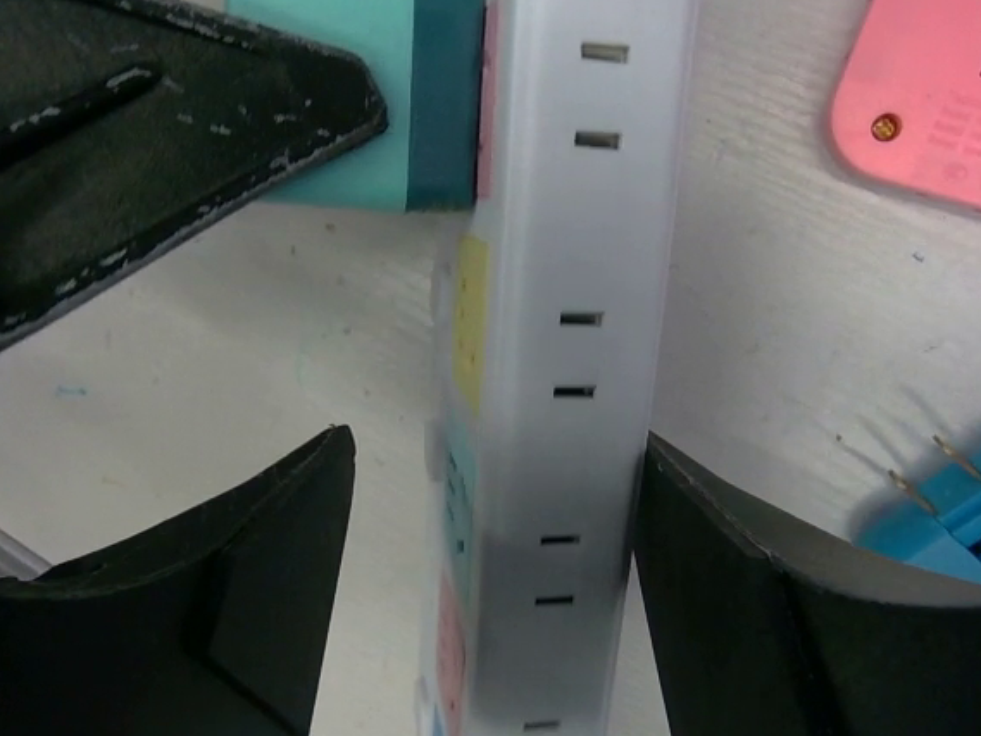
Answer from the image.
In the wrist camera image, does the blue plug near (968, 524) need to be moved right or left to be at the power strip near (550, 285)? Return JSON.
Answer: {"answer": "left"}
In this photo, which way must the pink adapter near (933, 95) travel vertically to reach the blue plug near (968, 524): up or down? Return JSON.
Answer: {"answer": "down"}
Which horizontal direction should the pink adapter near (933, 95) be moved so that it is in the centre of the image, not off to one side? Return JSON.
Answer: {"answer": "left"}
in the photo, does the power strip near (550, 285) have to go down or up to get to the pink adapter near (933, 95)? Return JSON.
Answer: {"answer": "up"}
